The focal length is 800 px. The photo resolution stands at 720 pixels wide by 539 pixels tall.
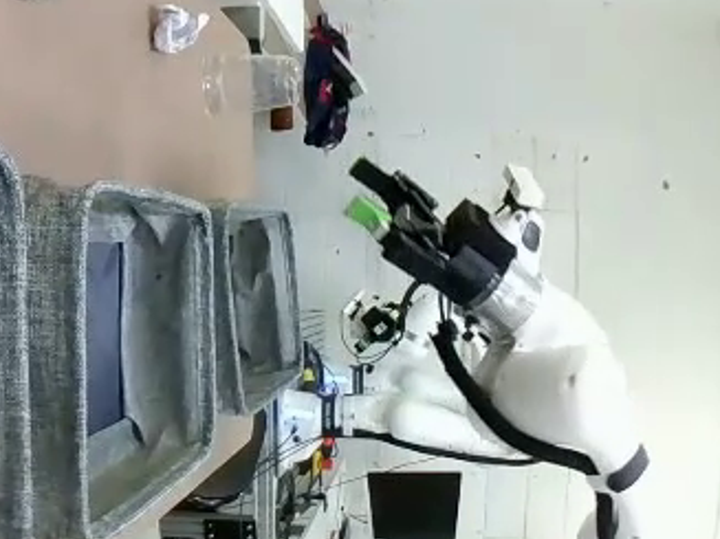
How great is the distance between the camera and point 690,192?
3.529 meters

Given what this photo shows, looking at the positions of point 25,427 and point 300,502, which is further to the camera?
point 300,502

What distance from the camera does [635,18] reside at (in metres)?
3.532

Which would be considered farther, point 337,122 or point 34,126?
point 337,122

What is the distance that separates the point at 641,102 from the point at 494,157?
75.7 centimetres

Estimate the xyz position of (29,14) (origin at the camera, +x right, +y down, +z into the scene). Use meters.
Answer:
(-0.225, -0.187, 0.513)

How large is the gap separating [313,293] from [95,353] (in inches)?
124.49

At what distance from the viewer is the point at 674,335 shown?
355.3 centimetres

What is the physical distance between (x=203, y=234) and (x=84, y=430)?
0.979 feet

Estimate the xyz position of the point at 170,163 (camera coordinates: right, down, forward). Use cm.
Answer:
(-19.4, -11.3, 81.4)

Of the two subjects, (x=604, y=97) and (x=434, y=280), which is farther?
(x=604, y=97)

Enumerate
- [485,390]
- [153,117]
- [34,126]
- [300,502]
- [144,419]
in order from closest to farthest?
[34,126], [144,419], [153,117], [485,390], [300,502]

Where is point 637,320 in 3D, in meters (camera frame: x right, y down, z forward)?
(1.295, 0.206, 3.576)

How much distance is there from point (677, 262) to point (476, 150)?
3.487 feet

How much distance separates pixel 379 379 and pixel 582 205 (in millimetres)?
1523

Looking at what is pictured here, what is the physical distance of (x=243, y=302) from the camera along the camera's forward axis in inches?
40.35

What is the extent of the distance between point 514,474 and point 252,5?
286.5cm

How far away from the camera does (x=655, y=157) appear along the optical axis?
354.3 centimetres

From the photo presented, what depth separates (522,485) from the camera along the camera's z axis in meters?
3.668

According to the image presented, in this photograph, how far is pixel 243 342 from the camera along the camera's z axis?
1.036m

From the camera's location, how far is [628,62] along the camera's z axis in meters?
3.543

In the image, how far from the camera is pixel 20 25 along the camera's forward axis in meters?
0.500

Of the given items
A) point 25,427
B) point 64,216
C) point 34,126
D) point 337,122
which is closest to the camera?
point 25,427
